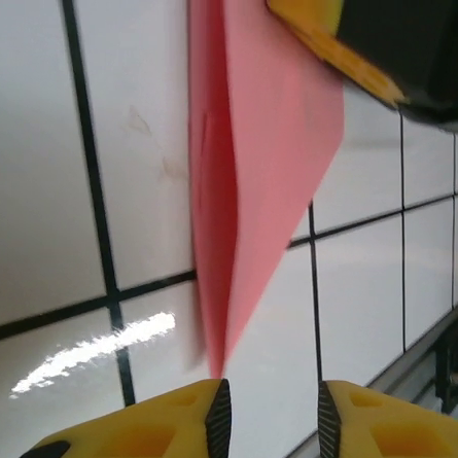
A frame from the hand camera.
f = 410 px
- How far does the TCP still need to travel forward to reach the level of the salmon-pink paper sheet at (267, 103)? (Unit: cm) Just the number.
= 10.1
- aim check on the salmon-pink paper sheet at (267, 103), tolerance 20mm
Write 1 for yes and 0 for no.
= 0
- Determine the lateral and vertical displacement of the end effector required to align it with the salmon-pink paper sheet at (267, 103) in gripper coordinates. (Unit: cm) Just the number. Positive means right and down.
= -0.3, -5.3
